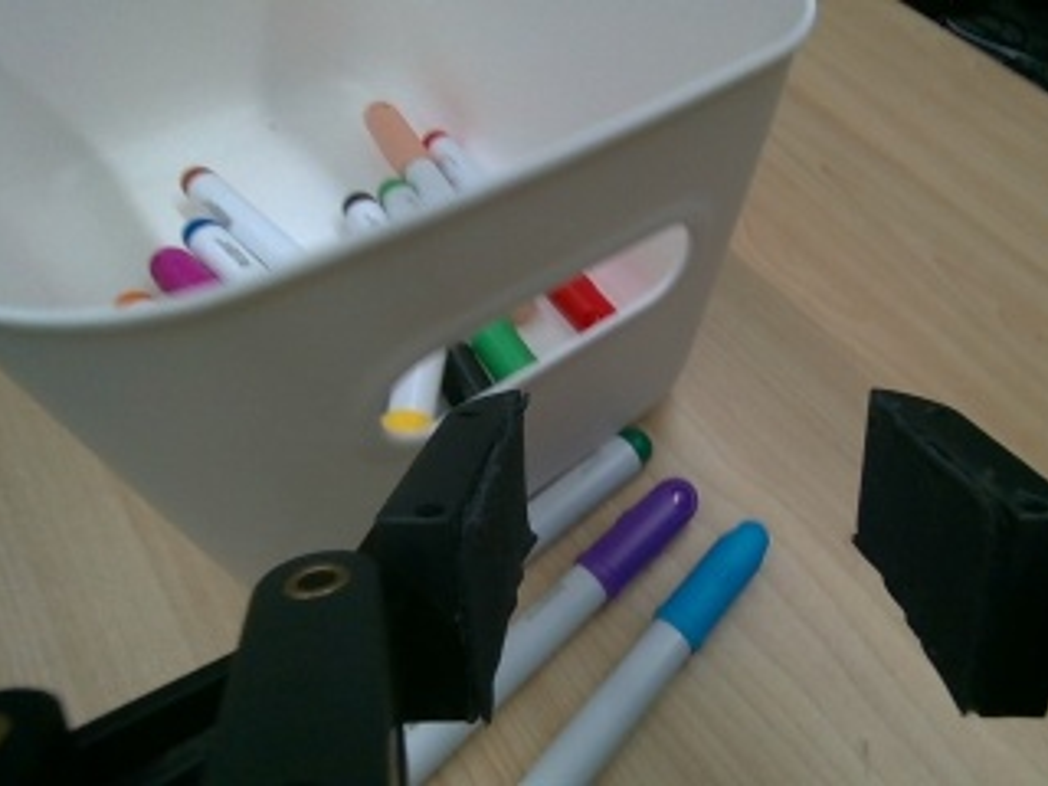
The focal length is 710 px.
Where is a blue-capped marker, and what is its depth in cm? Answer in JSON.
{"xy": [591, 741], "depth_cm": 19.0}
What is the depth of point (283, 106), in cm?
32.1
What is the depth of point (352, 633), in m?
0.057
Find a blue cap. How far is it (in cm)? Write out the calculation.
Position in the image: (699, 600)
Edge pixels: (679, 628), (763, 527)
Size in pixels = √((763 - 679)² + (628 - 527)²) = 131 px
True size ≈ 4.2 cm
Depth = focal length × true size / size in pixels = 710 × 4.2 / 131 = 22.8 cm
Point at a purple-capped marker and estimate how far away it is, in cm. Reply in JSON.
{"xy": [653, 522], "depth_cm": 22.6}
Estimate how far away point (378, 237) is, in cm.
10.2
